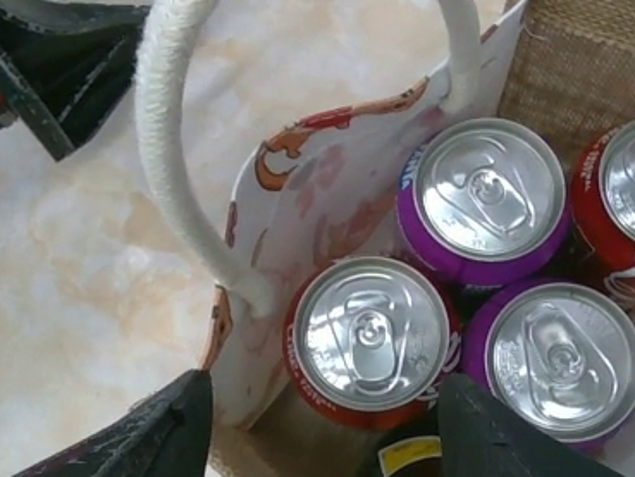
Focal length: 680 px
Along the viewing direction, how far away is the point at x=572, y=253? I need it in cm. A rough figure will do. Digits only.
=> 26
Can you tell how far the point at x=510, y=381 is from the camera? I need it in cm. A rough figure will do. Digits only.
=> 22
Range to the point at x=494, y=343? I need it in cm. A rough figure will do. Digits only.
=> 23
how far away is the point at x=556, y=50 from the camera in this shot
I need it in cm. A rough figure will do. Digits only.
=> 25
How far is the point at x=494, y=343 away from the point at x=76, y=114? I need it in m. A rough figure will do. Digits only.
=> 0.20
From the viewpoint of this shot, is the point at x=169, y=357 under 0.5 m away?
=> Yes.
